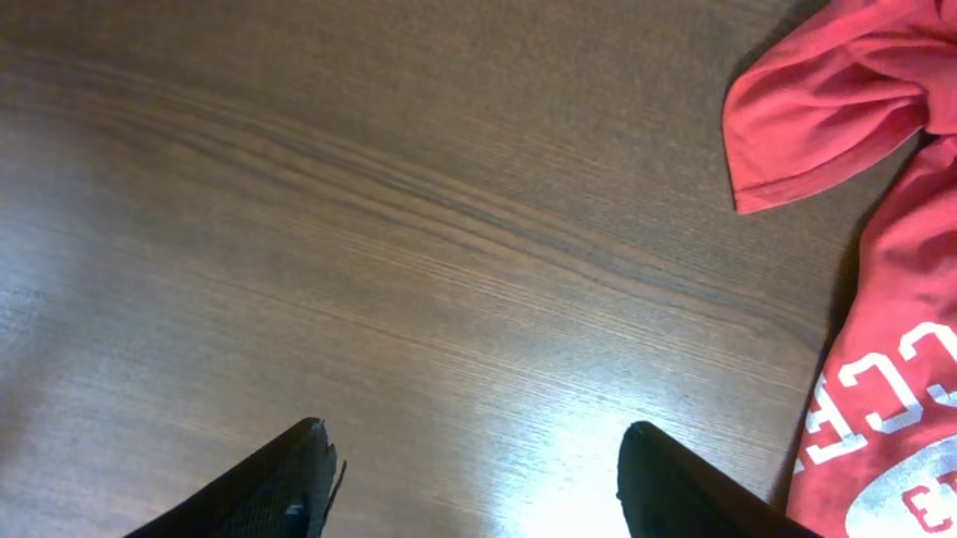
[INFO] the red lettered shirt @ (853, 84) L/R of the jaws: right
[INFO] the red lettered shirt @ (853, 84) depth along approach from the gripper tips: 223 mm
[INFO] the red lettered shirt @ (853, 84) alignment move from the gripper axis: right: 215 mm / up: 53 mm
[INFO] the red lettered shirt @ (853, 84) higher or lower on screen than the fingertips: higher
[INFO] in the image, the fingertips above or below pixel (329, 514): above
